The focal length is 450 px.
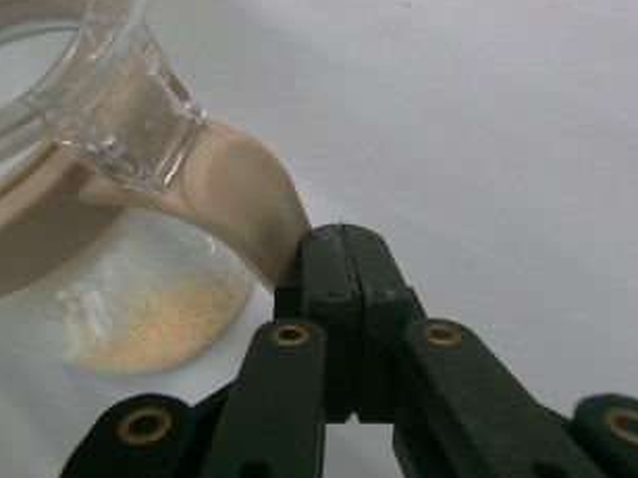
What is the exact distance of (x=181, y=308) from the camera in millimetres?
153

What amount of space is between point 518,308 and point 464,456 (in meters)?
0.101

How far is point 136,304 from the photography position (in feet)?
0.513

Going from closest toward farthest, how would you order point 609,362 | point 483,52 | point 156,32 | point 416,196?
point 609,362
point 416,196
point 483,52
point 156,32

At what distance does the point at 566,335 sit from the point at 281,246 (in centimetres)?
10.1

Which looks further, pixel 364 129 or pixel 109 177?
pixel 364 129

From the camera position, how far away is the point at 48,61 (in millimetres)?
228

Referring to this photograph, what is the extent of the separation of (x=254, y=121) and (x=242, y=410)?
0.155 meters

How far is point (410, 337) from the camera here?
69mm

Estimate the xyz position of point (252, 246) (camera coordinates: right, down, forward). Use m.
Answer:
(-0.010, 0.001, 0.070)

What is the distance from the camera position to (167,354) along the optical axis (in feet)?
0.486

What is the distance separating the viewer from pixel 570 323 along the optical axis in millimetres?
137

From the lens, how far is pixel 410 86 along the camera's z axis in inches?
7.32

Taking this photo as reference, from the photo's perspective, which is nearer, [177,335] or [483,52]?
[177,335]

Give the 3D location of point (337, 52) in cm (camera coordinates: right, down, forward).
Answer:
(0.8, -8.2, 20.0)

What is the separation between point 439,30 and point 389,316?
16.5 centimetres

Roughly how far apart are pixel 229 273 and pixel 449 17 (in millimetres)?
147

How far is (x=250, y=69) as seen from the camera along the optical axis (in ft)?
0.669

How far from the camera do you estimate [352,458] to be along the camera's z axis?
12.9cm

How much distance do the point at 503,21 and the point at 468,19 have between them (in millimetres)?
14

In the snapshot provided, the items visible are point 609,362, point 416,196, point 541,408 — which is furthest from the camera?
point 416,196

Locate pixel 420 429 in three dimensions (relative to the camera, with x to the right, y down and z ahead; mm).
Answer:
(15, 28, 66)

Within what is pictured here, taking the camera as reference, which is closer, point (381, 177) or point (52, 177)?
point (52, 177)
